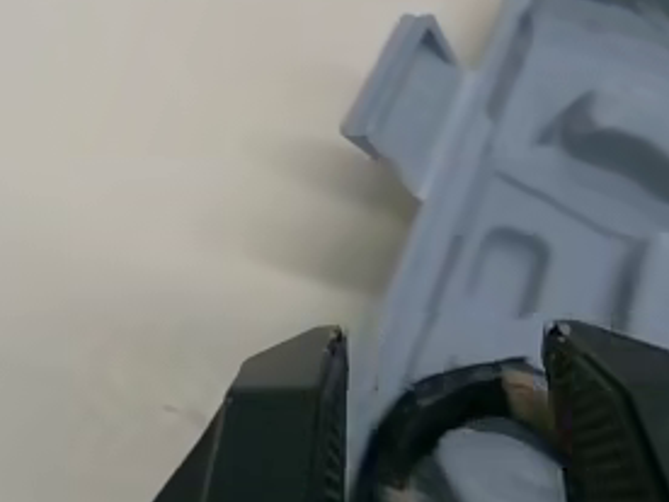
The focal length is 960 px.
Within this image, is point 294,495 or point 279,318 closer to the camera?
point 294,495

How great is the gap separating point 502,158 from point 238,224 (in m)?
0.058

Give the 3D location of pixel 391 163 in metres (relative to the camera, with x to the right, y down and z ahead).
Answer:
(0.011, -0.016, 0.181)

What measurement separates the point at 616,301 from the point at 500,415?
1.50 inches

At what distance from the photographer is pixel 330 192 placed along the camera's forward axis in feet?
0.687

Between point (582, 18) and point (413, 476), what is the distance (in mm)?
141

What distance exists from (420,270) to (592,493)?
9.4cm

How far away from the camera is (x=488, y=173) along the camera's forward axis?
20.0 cm

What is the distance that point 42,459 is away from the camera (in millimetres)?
165

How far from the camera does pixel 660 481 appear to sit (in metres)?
0.067

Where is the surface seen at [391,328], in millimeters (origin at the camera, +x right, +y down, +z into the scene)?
(10, 14, 167)

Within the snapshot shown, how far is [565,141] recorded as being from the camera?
209mm

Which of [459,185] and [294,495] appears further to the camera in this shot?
[459,185]

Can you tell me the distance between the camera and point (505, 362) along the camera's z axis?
16.8 centimetres

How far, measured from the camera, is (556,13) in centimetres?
24.2

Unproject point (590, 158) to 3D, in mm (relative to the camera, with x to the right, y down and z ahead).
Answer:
(56, -20, 206)

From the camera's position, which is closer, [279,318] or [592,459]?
[592,459]

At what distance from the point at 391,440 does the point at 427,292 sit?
0.032 m

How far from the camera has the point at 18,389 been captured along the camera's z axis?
0.174 meters

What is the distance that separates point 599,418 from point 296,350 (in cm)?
3.0

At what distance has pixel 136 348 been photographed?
0.180 m
